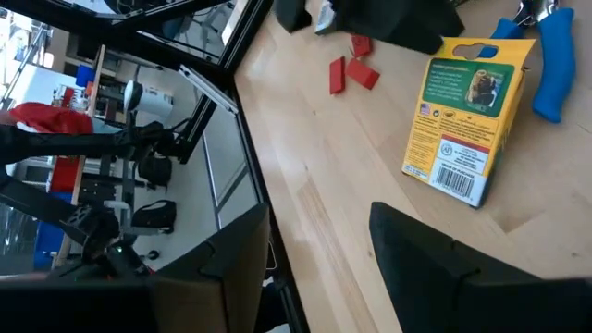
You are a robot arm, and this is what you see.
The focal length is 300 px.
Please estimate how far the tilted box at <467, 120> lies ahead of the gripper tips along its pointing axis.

12 centimeters

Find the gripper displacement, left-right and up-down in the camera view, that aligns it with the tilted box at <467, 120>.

11 centimeters to the right, then 1 centimeter up

